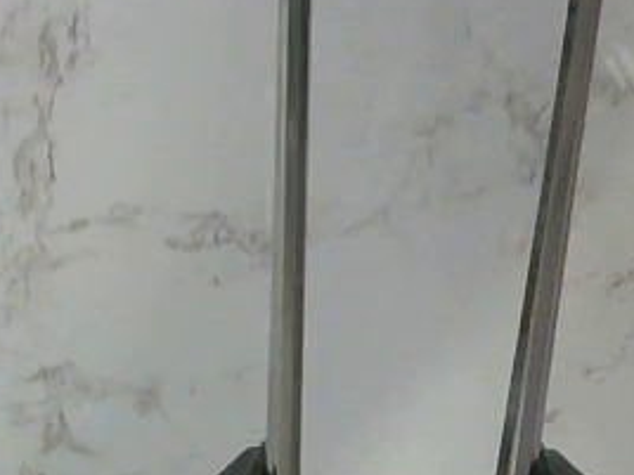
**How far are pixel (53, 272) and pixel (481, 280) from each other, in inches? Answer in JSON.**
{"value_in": 4.9}

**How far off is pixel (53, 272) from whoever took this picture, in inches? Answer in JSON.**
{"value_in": 10.7}

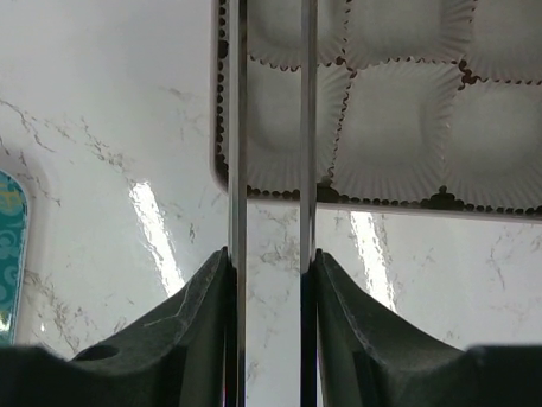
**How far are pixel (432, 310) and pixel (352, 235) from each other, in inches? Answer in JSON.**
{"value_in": 2.8}

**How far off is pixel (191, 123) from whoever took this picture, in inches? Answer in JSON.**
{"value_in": 10.7}

